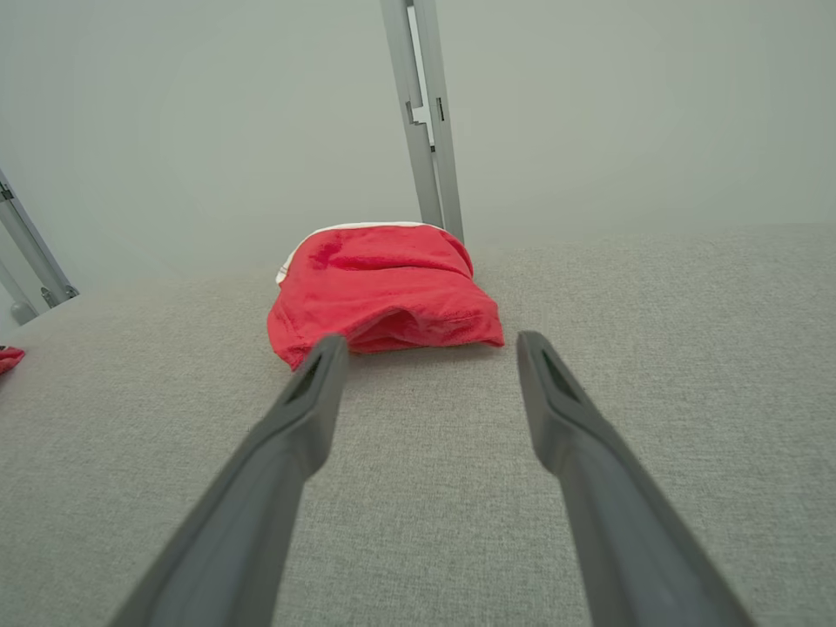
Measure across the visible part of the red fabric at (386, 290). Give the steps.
Real size ≈ 14.9 cm
Edges: (274, 303), (473, 281)
Apparent size = √((473 - 274)² + (303 - 281)²) = 200 px
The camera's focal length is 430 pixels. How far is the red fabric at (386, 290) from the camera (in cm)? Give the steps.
Depth = focal length × real size / apparent size = 430 × 14.9 / 200 = 32.0 cm
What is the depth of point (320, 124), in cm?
75.7
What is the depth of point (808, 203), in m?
0.647
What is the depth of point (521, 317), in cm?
33.7
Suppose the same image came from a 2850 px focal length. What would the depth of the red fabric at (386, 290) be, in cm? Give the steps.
Depth = focal length × real size / apparent size = 2850 × 14.9 / 200 = 212.3 cm
